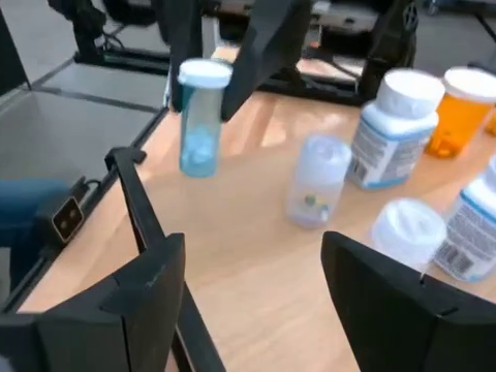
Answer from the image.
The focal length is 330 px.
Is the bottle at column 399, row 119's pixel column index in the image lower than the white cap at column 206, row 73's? no
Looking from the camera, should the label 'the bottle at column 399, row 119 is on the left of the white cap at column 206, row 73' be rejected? yes
